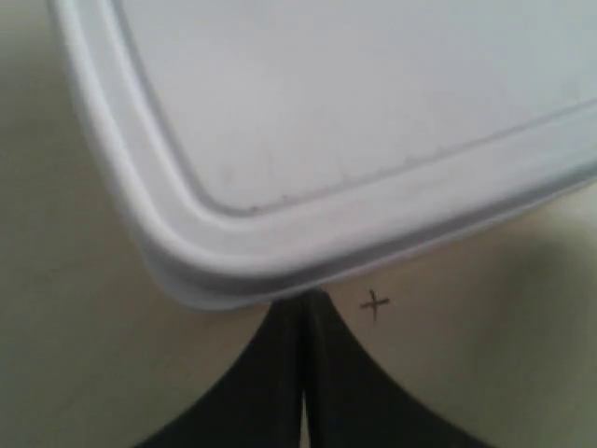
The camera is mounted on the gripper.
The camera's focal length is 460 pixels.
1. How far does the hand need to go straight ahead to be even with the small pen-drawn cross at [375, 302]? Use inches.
approximately 1.1 in
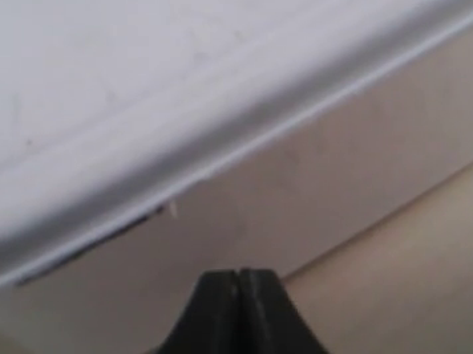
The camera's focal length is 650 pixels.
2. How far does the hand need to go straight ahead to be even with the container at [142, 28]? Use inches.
approximately 0.3 in
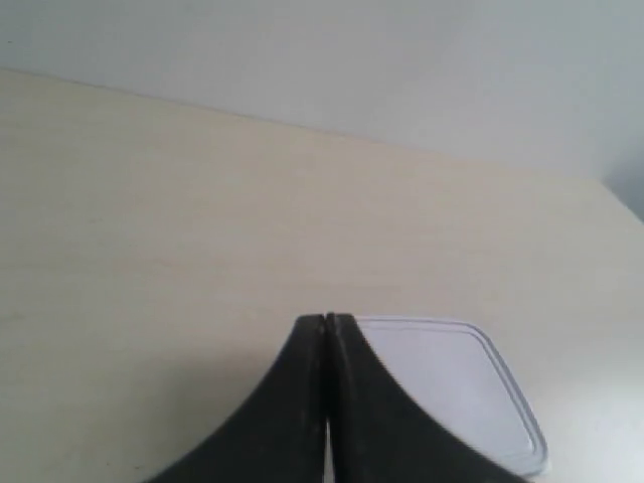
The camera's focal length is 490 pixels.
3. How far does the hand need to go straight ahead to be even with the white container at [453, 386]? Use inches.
approximately 10.9 in
